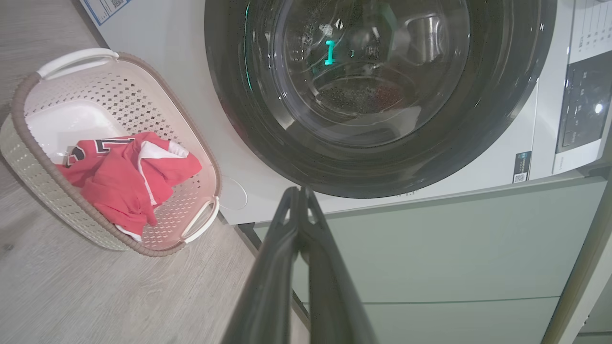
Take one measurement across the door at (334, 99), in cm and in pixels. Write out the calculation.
Real size ≈ 49.1 cm
Edge pixels: (220, 99), (527, 99)
Apparent size = 527 − 220 = 307 px
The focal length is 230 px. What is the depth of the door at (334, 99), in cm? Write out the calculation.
Depth = focal length × real size / apparent size = 230 × 49.1 / 307 = 36.8 cm
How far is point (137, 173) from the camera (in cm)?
37.7
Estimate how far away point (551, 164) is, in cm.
41.3
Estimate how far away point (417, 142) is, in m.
0.420
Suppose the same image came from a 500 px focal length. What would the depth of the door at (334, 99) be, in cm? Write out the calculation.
Depth = focal length × real size / apparent size = 500 × 49.1 / 307 = 80.0 cm
